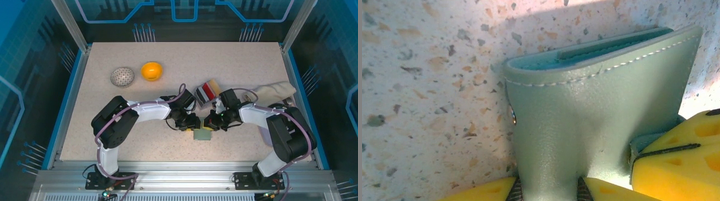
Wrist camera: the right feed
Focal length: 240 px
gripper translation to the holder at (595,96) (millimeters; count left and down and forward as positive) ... (-14, -41, -1)
